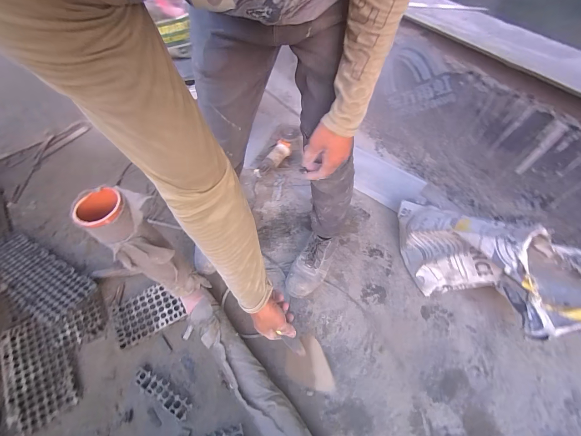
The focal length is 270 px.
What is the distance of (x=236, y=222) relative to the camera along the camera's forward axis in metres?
0.389

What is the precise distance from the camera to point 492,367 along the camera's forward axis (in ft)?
2.699

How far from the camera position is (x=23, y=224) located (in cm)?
112.4

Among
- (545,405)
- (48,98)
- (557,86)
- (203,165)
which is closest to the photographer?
(203,165)

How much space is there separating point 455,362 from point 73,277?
50.04 inches

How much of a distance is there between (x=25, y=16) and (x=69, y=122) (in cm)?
161.2

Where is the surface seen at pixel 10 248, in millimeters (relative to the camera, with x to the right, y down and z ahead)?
(-1056, 114, 1034)

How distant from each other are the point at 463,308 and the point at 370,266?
325mm

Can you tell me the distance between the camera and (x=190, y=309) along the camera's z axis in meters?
0.840

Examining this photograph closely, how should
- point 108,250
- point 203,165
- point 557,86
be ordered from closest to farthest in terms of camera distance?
point 203,165 → point 557,86 → point 108,250

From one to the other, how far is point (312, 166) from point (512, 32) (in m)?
0.726

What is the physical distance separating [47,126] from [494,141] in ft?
6.177

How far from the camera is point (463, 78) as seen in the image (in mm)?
804

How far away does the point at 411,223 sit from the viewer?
939 millimetres

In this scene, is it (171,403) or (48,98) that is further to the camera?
(48,98)

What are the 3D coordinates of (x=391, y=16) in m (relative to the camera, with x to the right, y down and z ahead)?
(0.134, -0.268, 0.364)

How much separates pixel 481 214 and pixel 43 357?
5.039 ft

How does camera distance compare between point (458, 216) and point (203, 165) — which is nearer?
point (203, 165)

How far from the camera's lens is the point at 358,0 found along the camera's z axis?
372 mm

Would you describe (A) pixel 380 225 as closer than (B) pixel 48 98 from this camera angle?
Yes

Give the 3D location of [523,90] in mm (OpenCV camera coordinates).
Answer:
(607, -332, 716)

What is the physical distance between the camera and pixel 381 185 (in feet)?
3.888

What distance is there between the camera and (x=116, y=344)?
2.843ft
